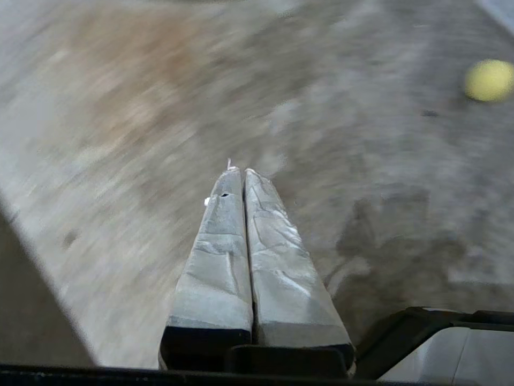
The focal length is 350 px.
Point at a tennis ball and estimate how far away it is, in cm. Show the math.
Pixel: (492, 76)
Endpoints: (492, 59), (492, 101)
Span in pixels = 101 − 59 = 42 px
Real span ≈ 6.8 cm
Distance from the camera = focal length × real span ÷ span in pixels = 350 × 6.8 ÷ 42 = 56.7 cm
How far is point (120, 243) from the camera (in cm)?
61.3
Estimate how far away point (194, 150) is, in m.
0.626
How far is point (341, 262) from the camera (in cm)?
59.9
